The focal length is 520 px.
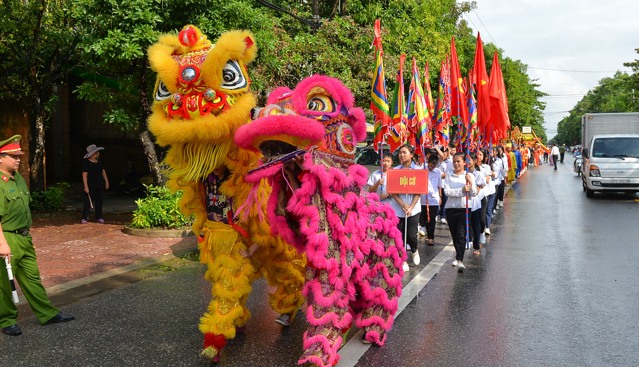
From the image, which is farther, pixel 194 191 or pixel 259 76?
pixel 259 76

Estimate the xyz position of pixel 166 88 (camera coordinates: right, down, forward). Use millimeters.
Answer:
(-1283, -797, 4385)

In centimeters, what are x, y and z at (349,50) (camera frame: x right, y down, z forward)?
(76, -338, 1317)

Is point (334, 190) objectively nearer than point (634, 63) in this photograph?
Yes

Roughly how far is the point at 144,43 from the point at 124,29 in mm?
395

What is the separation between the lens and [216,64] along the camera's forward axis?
4166mm

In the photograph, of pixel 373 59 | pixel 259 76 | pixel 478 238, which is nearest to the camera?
pixel 478 238

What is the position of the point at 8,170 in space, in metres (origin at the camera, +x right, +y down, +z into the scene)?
(-2.89, -0.12, 4.88)

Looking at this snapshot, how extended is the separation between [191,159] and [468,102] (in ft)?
36.3

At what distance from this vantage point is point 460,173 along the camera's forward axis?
7.58m

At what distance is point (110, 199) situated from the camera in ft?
52.5

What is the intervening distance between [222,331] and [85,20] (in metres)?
7.22

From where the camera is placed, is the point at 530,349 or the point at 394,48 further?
the point at 394,48

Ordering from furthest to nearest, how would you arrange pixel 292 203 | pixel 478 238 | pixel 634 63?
pixel 634 63, pixel 478 238, pixel 292 203

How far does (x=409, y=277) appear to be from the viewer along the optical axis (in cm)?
694

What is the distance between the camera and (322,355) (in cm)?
379

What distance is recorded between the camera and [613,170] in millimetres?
16064

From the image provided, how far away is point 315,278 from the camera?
3.87 m

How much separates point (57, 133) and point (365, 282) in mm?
18280

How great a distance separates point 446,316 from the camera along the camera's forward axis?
5294mm

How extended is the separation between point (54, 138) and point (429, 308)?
58.2 feet

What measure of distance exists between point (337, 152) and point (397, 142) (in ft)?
23.8

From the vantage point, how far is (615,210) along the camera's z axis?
1365 centimetres
